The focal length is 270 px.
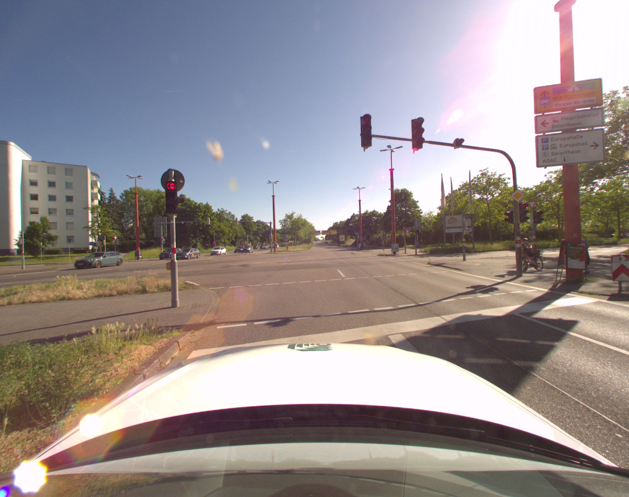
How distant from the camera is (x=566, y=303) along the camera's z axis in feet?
21.7

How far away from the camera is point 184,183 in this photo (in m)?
6.89

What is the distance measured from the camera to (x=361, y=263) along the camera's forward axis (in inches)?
754

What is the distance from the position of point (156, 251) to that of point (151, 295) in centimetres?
5164

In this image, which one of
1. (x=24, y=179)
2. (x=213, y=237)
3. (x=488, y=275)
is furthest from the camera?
(x=213, y=237)

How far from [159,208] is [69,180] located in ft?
73.1

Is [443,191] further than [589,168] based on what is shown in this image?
Yes

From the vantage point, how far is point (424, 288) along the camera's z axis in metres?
9.00

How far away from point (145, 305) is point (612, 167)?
112 feet

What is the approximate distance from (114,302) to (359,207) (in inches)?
1999

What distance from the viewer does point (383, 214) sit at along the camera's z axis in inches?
2837

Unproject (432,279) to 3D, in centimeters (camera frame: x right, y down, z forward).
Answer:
(480, 126, 1111)

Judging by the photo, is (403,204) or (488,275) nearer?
(488,275)

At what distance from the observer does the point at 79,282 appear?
33.2 ft

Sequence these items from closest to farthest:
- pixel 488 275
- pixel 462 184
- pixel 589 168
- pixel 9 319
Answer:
pixel 9 319 < pixel 488 275 < pixel 589 168 < pixel 462 184

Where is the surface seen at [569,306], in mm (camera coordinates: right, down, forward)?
(5772, 1292, 6305)

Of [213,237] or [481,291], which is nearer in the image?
[481,291]

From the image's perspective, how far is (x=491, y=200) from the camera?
35.8 meters

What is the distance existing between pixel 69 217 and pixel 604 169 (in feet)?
266

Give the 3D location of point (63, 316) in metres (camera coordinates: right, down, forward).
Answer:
(-5.79, 1.55, 6.01)

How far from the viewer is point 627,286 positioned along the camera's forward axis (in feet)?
27.0

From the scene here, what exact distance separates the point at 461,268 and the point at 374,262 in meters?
6.78

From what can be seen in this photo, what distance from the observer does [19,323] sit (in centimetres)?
559
